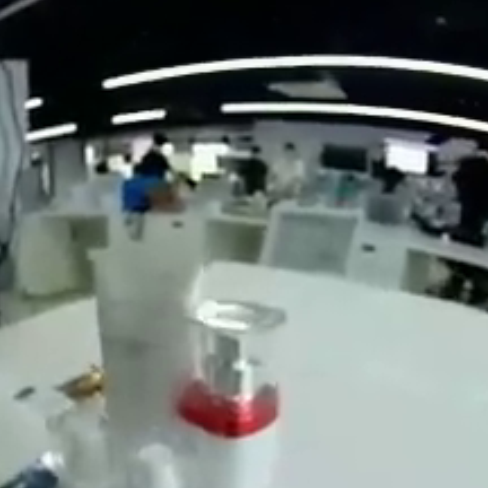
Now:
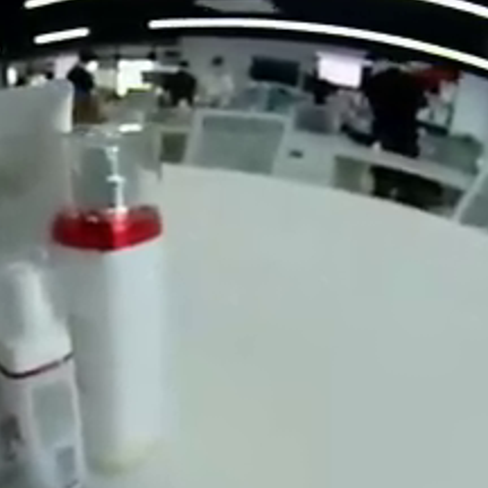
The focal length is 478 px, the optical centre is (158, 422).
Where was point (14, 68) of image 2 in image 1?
[92, 147]
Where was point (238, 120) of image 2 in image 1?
[313, 217]
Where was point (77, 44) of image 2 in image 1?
[153, 125]
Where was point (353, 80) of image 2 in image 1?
[420, 166]
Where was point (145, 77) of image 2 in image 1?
[219, 162]
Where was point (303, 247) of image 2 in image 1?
[384, 367]
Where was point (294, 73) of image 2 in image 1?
[363, 159]
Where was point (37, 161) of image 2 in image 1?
[163, 330]
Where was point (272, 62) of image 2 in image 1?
[341, 148]
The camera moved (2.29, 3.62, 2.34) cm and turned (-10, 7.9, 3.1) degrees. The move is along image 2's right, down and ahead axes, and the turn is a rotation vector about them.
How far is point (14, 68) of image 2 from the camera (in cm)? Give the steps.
Match in image 1: (92, 147)
Lens distortion: too large to triangulate
Depth by eye ≈ 368.9 cm
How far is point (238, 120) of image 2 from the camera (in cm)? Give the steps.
Match in image 1: (313, 217)
Lens distortion: too large to triangulate
Depth by eye ≈ 157.1 cm
